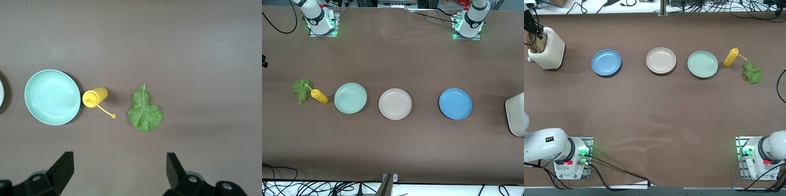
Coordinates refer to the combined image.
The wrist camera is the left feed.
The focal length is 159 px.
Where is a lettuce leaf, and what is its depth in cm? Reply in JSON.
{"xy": [144, 110], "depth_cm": 55.9}
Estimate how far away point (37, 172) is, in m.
0.63
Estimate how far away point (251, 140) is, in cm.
57.8
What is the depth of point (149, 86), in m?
0.56
